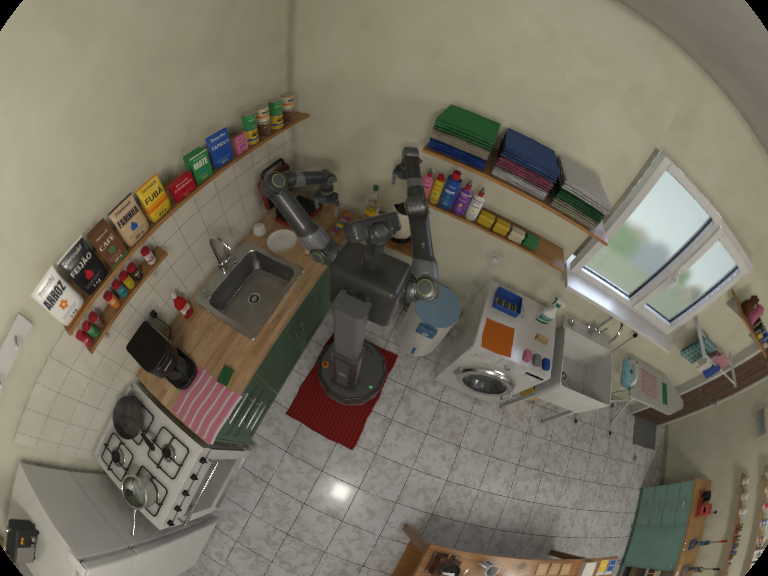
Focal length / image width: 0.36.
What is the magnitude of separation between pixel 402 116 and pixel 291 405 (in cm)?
214.2

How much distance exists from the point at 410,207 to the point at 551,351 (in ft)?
4.548

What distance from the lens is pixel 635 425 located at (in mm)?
2151

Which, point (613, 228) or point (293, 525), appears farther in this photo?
point (293, 525)

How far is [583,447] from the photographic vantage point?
6.630 feet

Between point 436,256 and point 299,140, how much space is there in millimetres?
1283

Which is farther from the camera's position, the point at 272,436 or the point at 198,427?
the point at 272,436

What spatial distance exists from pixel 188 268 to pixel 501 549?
314.0cm

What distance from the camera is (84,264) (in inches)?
20.81

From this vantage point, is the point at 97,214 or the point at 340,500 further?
the point at 340,500

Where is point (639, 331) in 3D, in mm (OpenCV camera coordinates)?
(1731, 295, 1309)

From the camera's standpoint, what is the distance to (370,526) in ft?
5.094

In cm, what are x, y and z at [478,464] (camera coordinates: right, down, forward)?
(79.0, 147.5, 191.3)

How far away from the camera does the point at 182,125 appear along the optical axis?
0.851 metres

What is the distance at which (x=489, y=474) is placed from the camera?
186.6cm

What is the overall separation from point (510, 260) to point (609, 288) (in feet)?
2.369

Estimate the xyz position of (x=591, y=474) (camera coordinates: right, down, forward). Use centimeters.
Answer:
(215.1, 193.3, 185.1)

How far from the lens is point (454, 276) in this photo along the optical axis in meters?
2.078

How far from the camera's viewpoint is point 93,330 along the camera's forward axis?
69.7cm

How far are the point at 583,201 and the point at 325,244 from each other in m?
1.112

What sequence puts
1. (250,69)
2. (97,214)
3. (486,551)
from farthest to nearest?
1. (486,551)
2. (250,69)
3. (97,214)

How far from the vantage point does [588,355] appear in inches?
72.25

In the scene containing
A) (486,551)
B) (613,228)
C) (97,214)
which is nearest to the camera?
(97,214)
